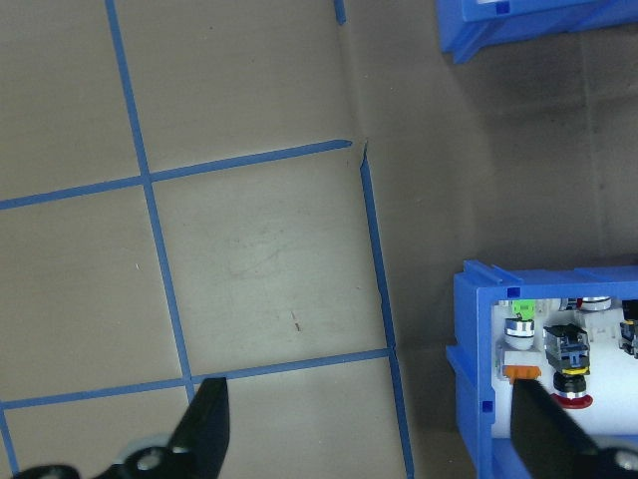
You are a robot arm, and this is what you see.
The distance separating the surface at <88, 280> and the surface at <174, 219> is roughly 0.13 metres.
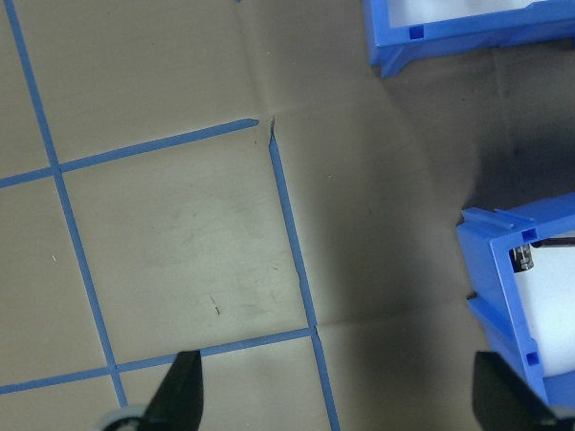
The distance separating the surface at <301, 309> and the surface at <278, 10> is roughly 0.32 metres.
